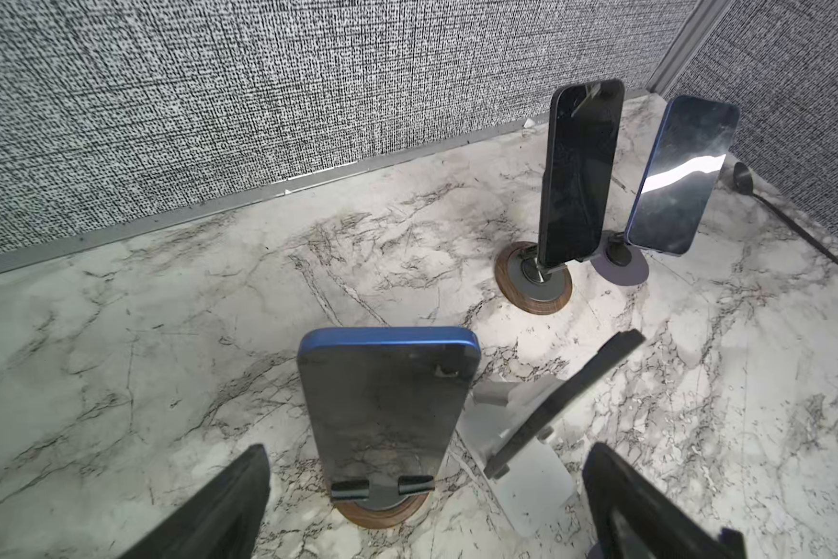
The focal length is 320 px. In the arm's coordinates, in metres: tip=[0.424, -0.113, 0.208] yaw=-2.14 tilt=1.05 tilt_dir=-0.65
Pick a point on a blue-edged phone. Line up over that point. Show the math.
Blue-edged phone: pixel (382, 406)
Going straight down, the gripper lands at: (393, 486)
Gap right in the picture ≈ -0.012 m
Gap up in the picture ≈ 0.026 m
Picture right, in the arm's axes = (cos(yaw), sin(yaw)) = (cos(-2.14), sin(-2.14)) = (-0.539, -0.842)
Picture up, in the arm's axes = (-sin(yaw), cos(yaw)) = (0.842, -0.539)
Move = gap right × picture right + gap up × picture up = -0.012 × (-0.539, -0.842) + 0.026 × (0.842, -0.539) = (0.028, -0.004) m
Target = tip + move = (0.424, -0.113) + (0.028, -0.004) = (0.452, -0.117) m
Length of the move = √(0.028² + (-0.004)²) = 0.028 m
Lined up before the move (within 0.02 m)? 0.028 ≥ 0.02, so no
